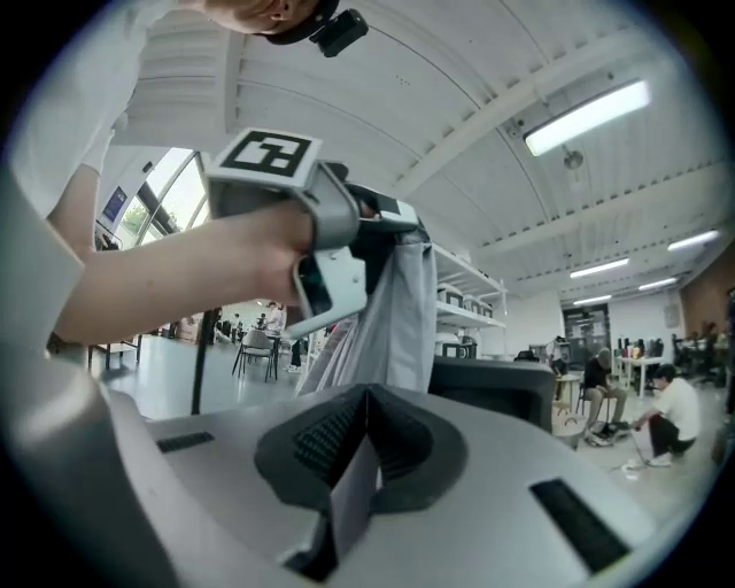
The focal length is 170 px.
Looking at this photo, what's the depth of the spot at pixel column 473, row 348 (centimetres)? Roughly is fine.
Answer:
150 cm
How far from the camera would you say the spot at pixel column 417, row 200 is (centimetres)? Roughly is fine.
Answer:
204 cm
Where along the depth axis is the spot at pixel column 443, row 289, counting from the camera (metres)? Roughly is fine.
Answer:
1.37 m
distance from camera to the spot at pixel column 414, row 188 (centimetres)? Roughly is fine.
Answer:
163 cm
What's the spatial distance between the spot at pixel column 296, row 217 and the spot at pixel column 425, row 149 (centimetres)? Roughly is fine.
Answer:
193 cm
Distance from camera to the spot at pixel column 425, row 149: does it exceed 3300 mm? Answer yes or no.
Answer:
No
